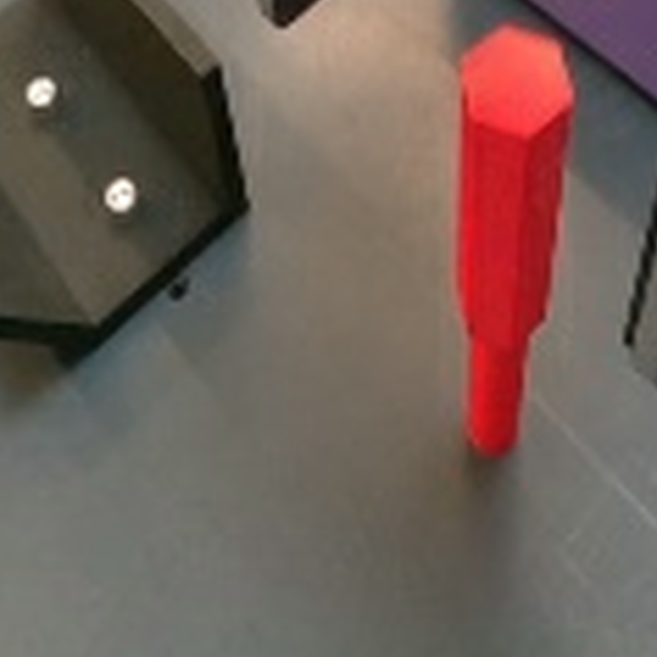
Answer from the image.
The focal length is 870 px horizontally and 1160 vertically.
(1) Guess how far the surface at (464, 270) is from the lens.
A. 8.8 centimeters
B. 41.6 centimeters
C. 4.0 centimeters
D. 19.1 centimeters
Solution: D.
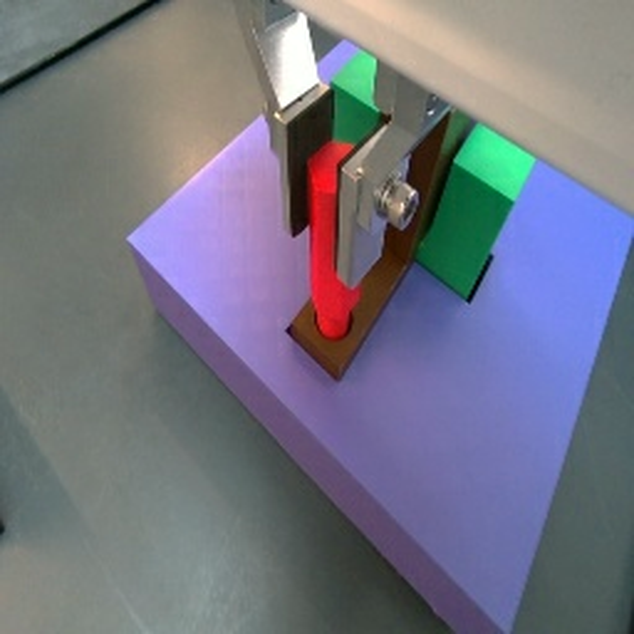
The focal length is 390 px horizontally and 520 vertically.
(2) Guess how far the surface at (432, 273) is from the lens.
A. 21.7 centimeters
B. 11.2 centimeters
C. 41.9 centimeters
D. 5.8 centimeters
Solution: A.
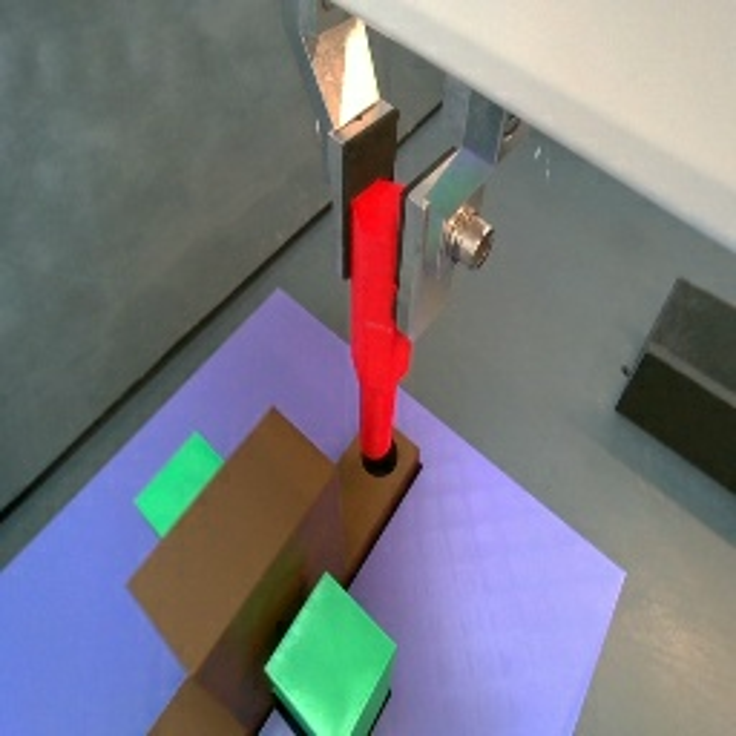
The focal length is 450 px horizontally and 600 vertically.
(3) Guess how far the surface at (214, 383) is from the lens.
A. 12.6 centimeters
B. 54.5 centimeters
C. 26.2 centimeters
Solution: C.
